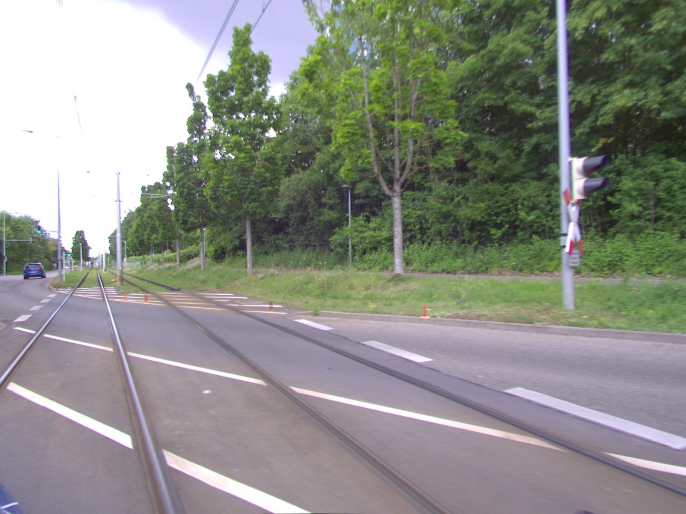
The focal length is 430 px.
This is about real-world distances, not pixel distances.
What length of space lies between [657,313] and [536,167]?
8720mm

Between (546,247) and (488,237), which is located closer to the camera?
(546,247)

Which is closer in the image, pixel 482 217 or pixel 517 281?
pixel 517 281

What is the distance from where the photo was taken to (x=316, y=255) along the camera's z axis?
80.5ft

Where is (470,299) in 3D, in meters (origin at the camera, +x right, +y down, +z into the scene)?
(2.79, 0.91, 9.69)

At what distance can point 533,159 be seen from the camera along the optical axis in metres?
15.2

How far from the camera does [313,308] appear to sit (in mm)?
10490

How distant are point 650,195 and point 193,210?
86.8ft

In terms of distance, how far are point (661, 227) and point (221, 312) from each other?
12.1 metres

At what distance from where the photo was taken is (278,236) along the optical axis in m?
30.9

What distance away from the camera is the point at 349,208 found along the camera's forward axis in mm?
20740

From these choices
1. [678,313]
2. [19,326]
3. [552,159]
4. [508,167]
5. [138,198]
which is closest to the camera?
[678,313]

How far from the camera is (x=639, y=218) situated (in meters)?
13.1

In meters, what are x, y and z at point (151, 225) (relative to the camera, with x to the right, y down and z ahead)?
(-20.60, -3.33, 44.59)

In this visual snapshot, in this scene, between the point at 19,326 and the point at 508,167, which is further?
the point at 508,167

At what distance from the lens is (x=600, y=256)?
41.3 ft

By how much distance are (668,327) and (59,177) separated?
112 feet

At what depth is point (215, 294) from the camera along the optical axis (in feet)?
56.5

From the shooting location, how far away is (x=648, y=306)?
7.88m

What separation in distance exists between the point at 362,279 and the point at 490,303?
185 inches

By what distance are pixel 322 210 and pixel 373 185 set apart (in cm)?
416

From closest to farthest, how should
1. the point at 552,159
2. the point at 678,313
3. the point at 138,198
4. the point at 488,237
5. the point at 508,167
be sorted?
the point at 678,313 → the point at 552,159 → the point at 508,167 → the point at 488,237 → the point at 138,198

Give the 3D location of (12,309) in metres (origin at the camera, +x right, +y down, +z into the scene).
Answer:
(-10.68, 1.65, 13.12)
